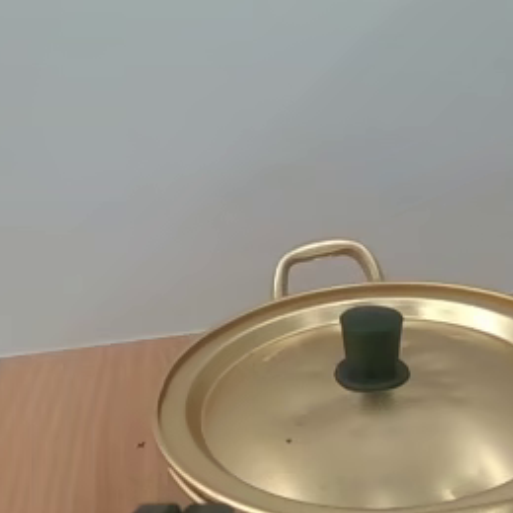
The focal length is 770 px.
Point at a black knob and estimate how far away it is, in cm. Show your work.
Pixel: (367, 367)
Opposite edges: (372, 306), (372, 391)
Span in pixels = 391 − 306 = 85 px
Actual span ≈ 3.1 cm
Depth = focal length × actual span ÷ span in pixels = 770 × 3.1 ÷ 85 = 28.1 cm
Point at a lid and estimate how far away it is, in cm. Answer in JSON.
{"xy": [352, 407], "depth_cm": 27.2}
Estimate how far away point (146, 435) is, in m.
0.40
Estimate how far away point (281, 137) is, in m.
0.44
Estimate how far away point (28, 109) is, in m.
0.42
